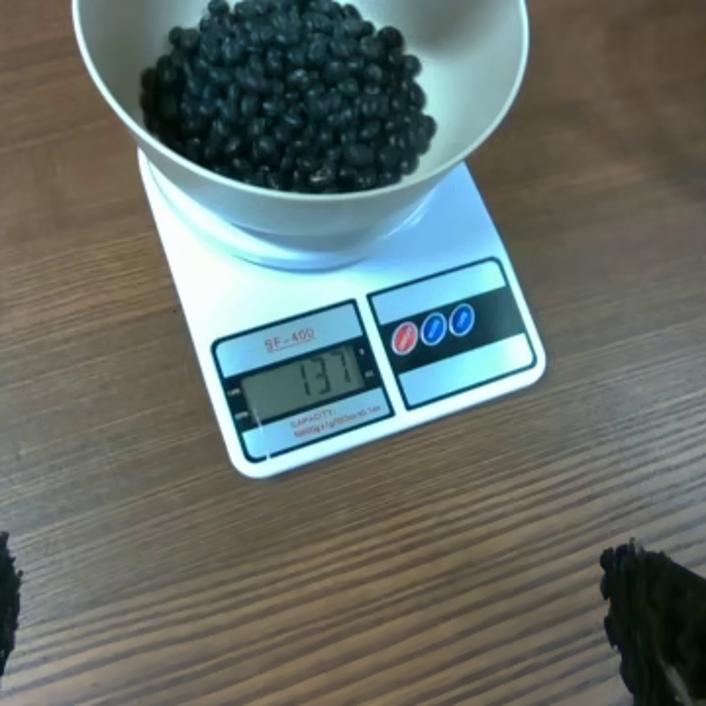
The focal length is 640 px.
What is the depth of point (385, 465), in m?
0.291
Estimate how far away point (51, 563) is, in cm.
26.4
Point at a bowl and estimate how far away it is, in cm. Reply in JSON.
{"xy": [467, 38], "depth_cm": 27.5}
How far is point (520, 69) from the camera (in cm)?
23.2
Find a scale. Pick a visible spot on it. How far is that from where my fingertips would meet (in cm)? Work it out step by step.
Where the fingertips would meet: at (320, 579), depth ~ 9.5 cm
Scale: at (357, 340), depth ~ 28.5 cm
Forward = object depth - fingertip depth = 28.5 - 9.5 = 19.0 cm
Right of the fingertips ~ 1.5 cm
Down from the fingertips ~ -4.0 cm
Total distance = sqrt(forward**2 + right**2 + down**2) = sqrt(19.0**2 + 1.5**2 + (-4.0)**2) = 19.5 cm
